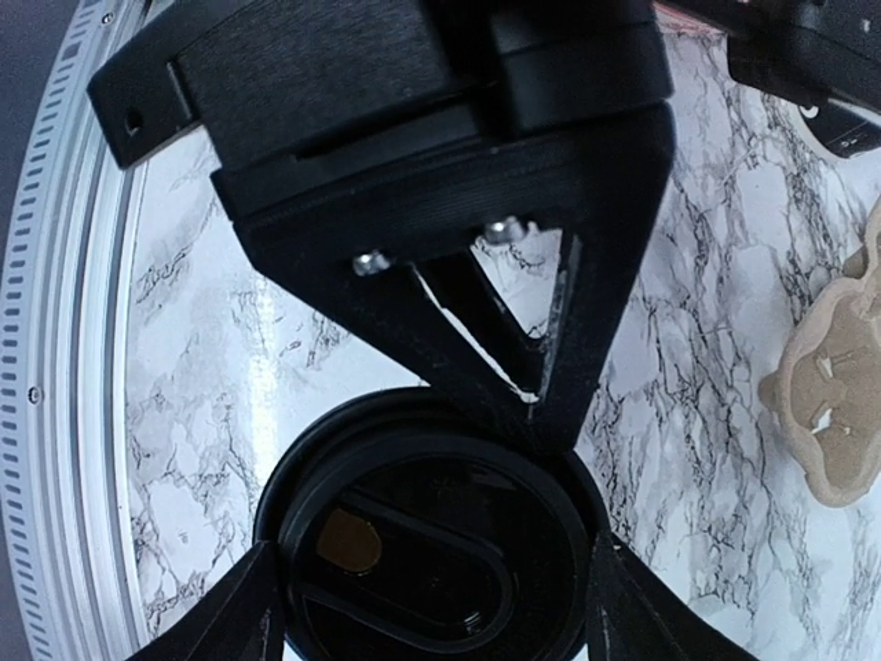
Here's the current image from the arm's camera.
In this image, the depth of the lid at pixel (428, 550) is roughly 4 in.
